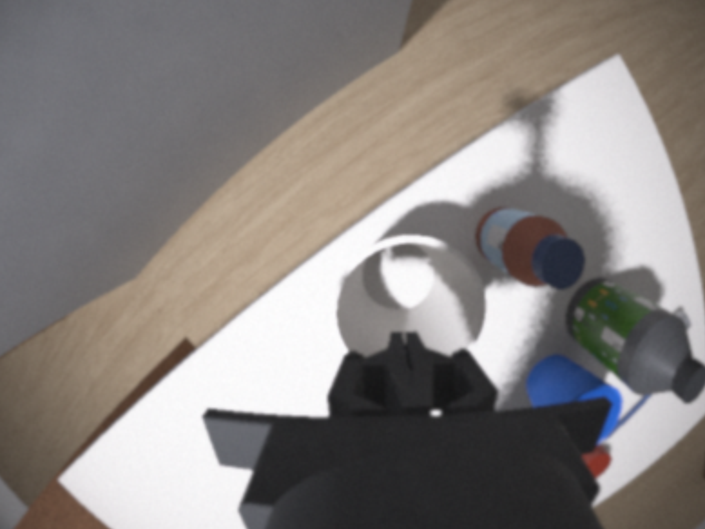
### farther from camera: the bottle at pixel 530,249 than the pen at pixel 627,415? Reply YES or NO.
NO

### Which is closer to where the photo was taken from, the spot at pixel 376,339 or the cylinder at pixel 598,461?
the spot at pixel 376,339

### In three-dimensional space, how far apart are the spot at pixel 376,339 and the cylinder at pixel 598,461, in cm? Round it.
35 centimetres

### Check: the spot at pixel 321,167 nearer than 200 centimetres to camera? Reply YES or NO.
YES

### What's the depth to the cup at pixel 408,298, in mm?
272 millimetres

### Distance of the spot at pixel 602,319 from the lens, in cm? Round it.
22 centimetres

